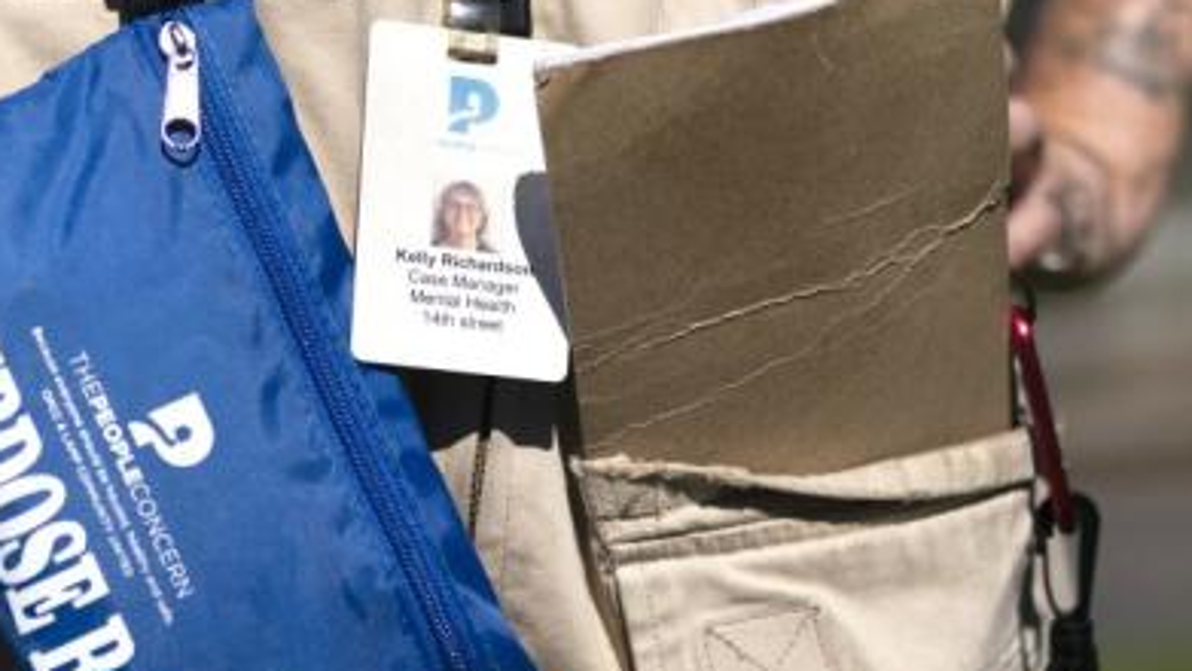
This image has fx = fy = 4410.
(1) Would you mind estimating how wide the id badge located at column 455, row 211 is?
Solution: That'd be about 46 mm.
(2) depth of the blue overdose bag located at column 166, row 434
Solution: The depth is 1058 mm.
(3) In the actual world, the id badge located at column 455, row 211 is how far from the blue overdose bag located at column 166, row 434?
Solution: Around 90 mm.
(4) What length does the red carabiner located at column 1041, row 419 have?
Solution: I make the red carabiner located at column 1041, row 419 about 63 mm.
